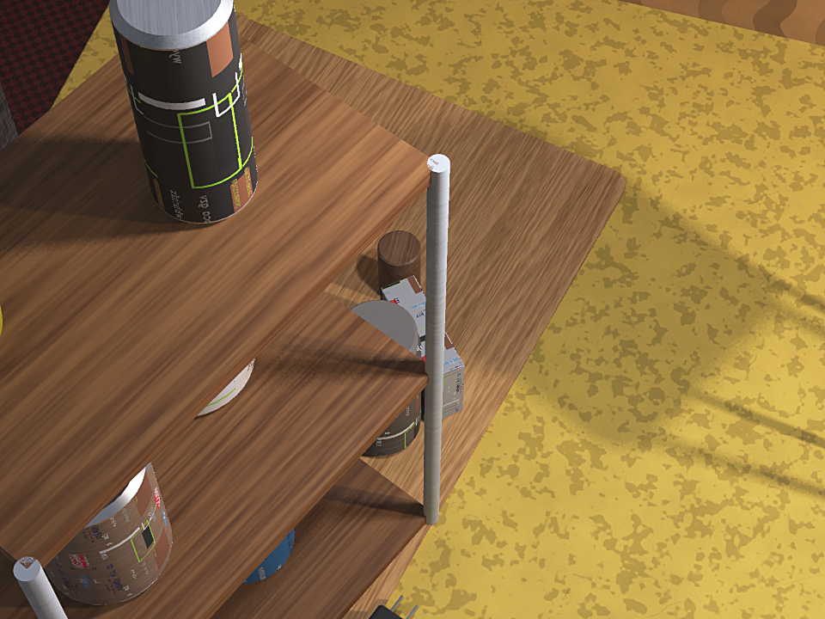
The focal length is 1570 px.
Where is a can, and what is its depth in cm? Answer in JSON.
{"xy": [188, 104], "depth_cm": 68.9}
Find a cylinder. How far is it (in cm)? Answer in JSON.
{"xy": [398, 257], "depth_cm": 119.9}
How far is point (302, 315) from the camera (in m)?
0.984
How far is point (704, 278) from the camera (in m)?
1.260
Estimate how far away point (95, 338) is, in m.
0.734
